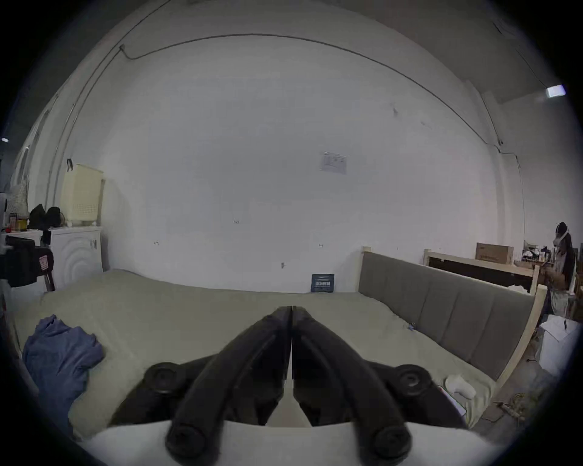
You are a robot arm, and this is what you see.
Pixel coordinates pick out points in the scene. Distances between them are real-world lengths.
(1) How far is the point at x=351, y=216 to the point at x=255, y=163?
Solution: Best guess: 2.6 feet.
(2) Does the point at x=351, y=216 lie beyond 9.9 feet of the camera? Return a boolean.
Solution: False
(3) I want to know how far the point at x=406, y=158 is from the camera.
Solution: About 4.3 feet.
